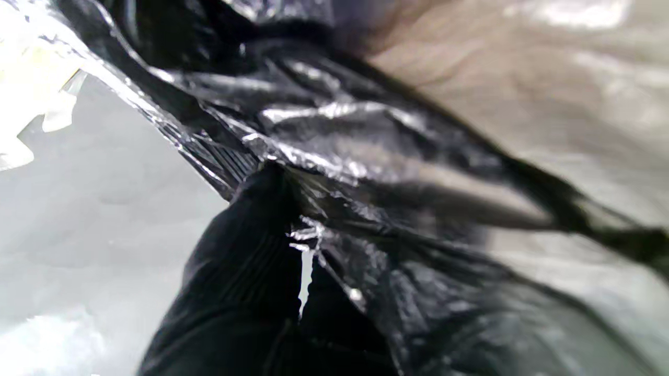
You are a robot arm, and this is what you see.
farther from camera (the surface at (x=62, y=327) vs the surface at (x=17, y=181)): The surface at (x=17, y=181)
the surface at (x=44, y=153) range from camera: 0.665 m
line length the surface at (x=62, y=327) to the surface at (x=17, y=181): 0.404 m
